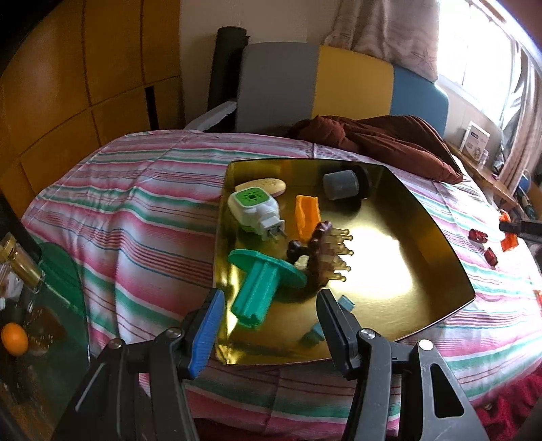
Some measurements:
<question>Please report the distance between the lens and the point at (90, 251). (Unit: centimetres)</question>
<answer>22.7 cm</answer>
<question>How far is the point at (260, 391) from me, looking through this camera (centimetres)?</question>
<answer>14.4 cm</answer>
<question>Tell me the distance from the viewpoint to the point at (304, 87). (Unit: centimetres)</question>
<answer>78.5 cm</answer>
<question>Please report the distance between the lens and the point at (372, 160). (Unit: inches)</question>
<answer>17.9 in</answer>
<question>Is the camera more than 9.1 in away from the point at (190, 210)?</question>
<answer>yes</answer>
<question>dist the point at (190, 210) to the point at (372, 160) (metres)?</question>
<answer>0.438 m</answer>
